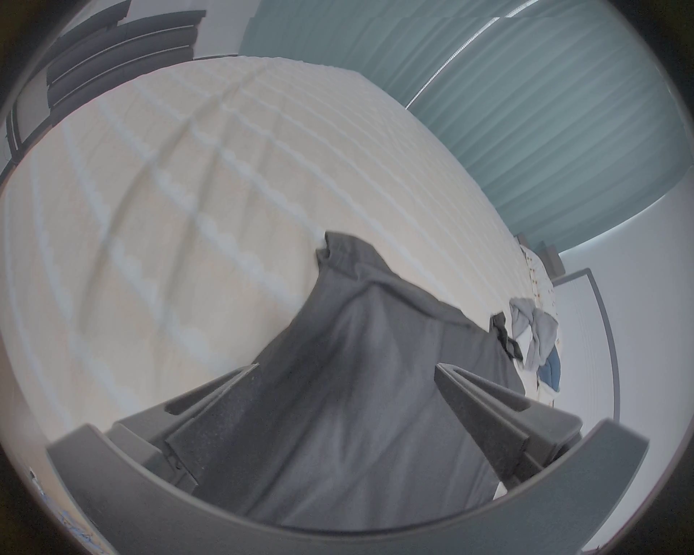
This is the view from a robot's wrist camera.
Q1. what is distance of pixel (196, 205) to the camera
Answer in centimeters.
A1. 13.6

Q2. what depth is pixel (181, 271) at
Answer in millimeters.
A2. 117

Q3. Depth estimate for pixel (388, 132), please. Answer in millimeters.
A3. 428

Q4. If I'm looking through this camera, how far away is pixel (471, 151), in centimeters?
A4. 97.2

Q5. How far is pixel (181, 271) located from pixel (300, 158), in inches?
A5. 7.8

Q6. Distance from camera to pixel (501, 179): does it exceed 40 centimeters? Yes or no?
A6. Yes

